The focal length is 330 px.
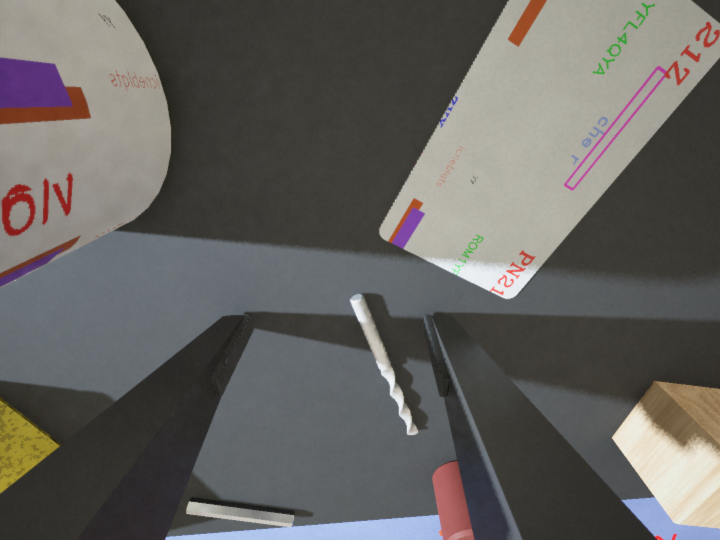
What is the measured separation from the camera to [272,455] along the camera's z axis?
16.0cm

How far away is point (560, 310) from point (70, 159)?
0.14 m

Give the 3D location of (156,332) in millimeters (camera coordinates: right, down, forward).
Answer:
(-78, 24, 127)

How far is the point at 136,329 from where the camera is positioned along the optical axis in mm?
126

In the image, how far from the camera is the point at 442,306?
119 millimetres

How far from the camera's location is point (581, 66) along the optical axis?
8.4 cm

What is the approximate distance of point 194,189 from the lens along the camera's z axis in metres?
0.10

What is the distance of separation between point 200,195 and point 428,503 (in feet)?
0.61

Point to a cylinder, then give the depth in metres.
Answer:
(452,503), 0.143 metres

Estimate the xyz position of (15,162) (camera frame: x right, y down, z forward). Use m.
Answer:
(-0.052, -0.016, 0.050)

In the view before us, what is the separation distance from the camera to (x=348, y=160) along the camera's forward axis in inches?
3.79

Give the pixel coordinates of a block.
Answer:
(677, 449)

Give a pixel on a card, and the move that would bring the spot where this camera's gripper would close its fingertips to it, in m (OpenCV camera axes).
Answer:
(545, 130), offset (0.059, -0.057, -0.029)

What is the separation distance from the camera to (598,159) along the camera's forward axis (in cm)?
9.4

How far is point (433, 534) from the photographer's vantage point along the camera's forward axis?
0.627 ft
